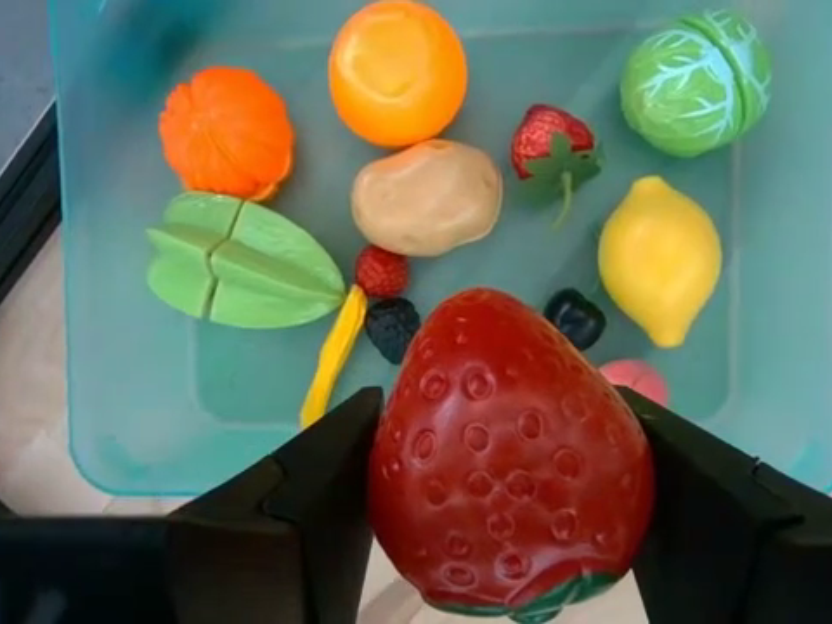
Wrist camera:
the on-screen vertical direction for getting the potato to the big red strawberry at [508, 455] is down
the way the lemon has to move sideways to be horizontally centred in the shot: left.
Left/right direction to push the lemon to the potato: left.
To reach the lemon, the big red strawberry at [508, 455] would have to move horizontally in the image, toward the right.
